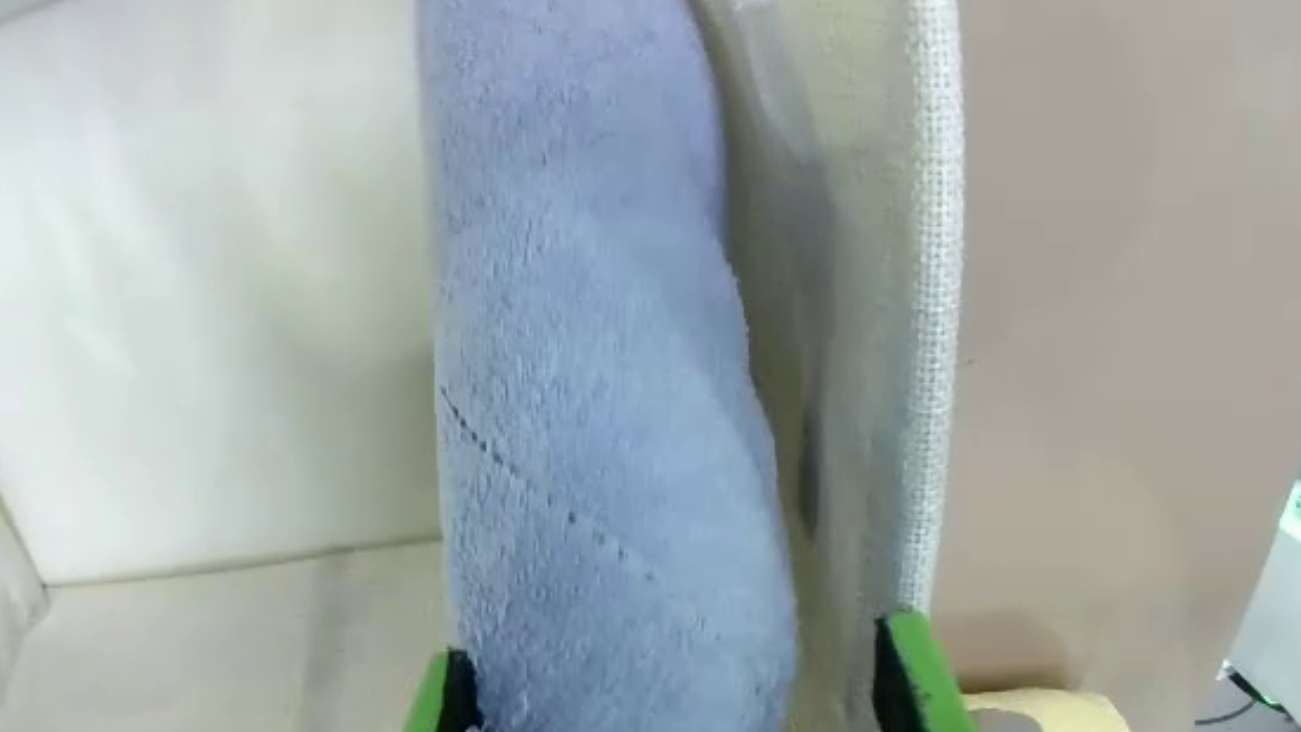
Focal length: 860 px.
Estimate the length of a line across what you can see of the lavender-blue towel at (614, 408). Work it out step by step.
Physical span ≈ 6.0 cm
Edge pixels: (438, 434), (753, 389)
Span in pixels = √((753 - 438)² + (434 - 389)²) = 318 px
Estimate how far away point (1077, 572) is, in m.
0.337
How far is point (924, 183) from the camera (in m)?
0.109
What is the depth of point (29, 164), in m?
0.217
